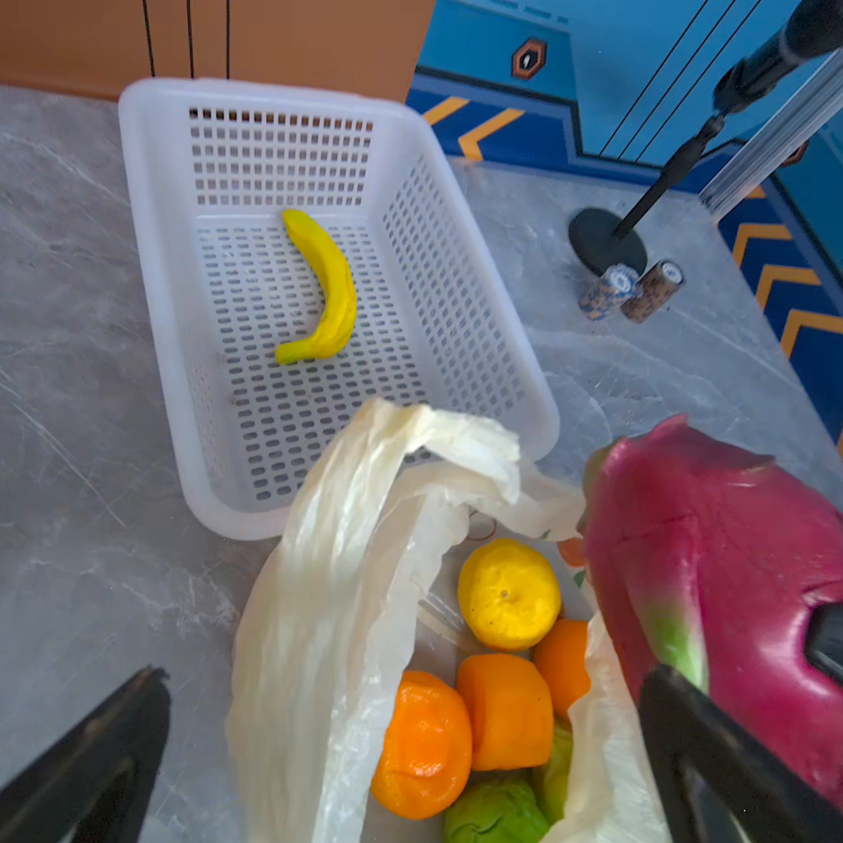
> In a y-up frame laid over the photo, is the y component of the offset vector from the banana toward the dragon fruit at [721, 549] negative or positive?
Options: positive | negative
negative
> Which direction, right or left, in the camera's frame, would you tell someone to slide the dragon fruit at [721, 549] so it sits level with the gripper side to side?
Options: left | right
left
> In a camera coordinate system whose z axis points into the scene, would the dragon fruit at [721, 549] sit at a lower z than the banana?
Options: yes | no
yes
> Using column numbers that increase to the right, is the column of the banana the smaller number compared with the dragon fruit at [721, 549]?
Options: yes | no
yes
> If the robot grabbed the banana when it meant to grab the green fruit at [492, 824], did it err to the left or right?
Options: left | right
left
